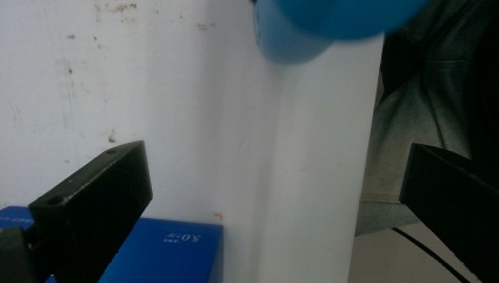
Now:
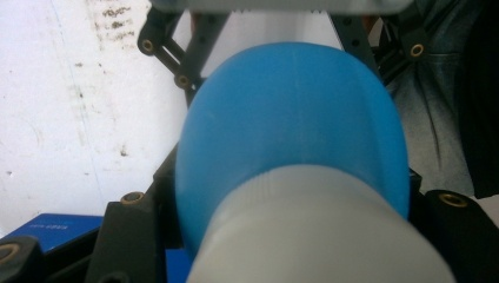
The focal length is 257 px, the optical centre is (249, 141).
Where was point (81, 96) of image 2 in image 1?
[70, 71]
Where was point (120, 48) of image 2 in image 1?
[119, 21]
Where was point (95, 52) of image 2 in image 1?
[91, 24]
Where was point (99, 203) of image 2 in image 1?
hidden
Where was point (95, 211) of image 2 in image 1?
hidden
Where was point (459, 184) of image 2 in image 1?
hidden
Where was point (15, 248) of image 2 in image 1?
on the gripper
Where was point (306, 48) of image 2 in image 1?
moved
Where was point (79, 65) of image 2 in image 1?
[71, 37]
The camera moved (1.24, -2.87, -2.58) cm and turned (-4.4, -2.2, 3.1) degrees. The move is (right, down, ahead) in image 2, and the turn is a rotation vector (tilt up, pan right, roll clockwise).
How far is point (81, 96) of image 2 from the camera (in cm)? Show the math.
In image 1: (70, 71)
Lens distortion: small
Without the rotation = (70, 71) rotated by (4.4, 2.2, -3.1) degrees = (76, 61)
Parallax in y = 61 - 96 = -35 px
Pixels from centre = 61 - 141 = -80 px
Depth = (focal length · move down - pixels from centre · move ahead) / parallax = (257 · (-2.87) - (-80) · (-2.58)) / (-35) = (-737.59 - 206.4) / (-35) = -943.99 / (-35) = 27.0 cm
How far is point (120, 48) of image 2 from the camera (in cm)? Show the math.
In image 1: (119, 21)
Lens distortion: small
Without the rotation = (119, 21) rotated by (4.4, 2.2, -3.1) degrees = (120, 6)
Parallax in y = 6 - 48 = -42 px
Pixels from centre = 6 - 141 = -135 px
Depth = (focal length · move down - pixels from centre · move ahead) / parallax = (257 · (-2.87) - (-135) · (-2.58)) / (-42) = (-737.59 - 348.3) / (-42) = -1085.89 / (-42) = 25.9 cm
